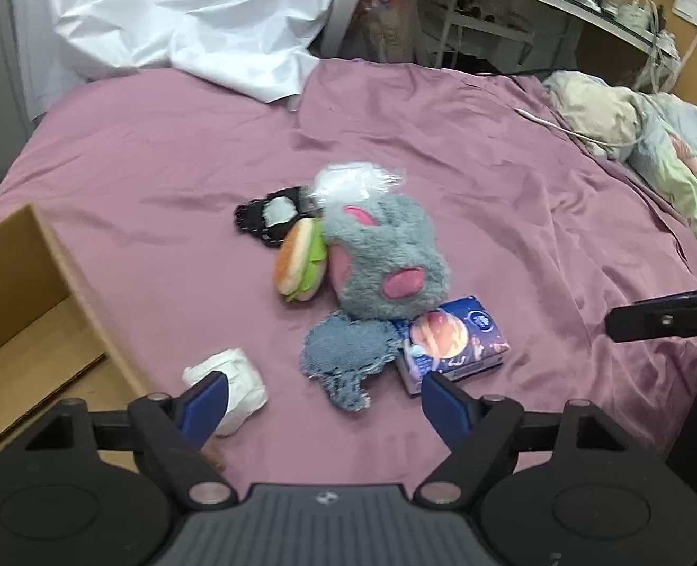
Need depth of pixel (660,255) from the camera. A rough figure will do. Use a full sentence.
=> The z-distance from the camera to pixel (660,255) is 38 cm.
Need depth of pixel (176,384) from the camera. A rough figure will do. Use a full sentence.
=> The z-distance from the camera to pixel (176,384) is 23 cm.
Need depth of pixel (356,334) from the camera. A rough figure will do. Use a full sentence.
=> The z-distance from the camera to pixel (356,334) is 24 cm.
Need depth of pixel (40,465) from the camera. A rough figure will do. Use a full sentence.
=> The z-distance from the camera to pixel (40,465) is 5 cm.
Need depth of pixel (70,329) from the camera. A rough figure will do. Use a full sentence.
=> The z-distance from the camera to pixel (70,329) is 24 cm.
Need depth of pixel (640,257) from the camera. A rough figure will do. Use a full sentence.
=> The z-distance from the camera to pixel (640,257) is 38 cm.
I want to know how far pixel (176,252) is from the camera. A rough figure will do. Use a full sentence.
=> The distance between the camera and pixel (176,252) comes out to 30 cm.
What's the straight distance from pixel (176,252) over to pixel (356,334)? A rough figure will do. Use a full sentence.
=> Pixel (356,334) lies at a distance from pixel (176,252) of about 16 cm.
